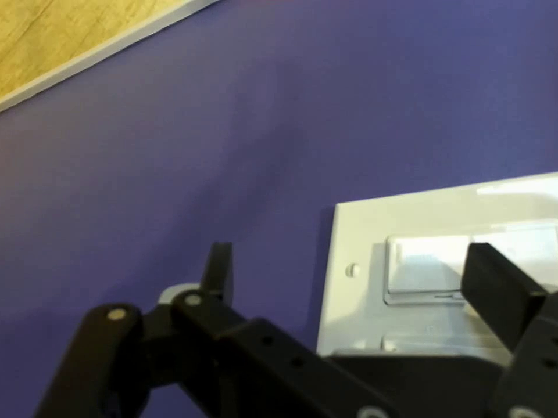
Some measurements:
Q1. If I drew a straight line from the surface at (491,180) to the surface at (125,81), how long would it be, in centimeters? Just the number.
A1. 46.7

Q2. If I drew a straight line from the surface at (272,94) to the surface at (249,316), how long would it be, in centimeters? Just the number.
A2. 18.6

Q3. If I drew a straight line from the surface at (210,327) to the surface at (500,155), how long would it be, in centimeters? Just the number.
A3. 16.0

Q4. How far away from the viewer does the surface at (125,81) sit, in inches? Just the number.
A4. 20.9

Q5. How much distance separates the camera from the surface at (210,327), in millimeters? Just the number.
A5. 101

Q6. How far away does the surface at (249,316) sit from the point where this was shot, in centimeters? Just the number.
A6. 21.4

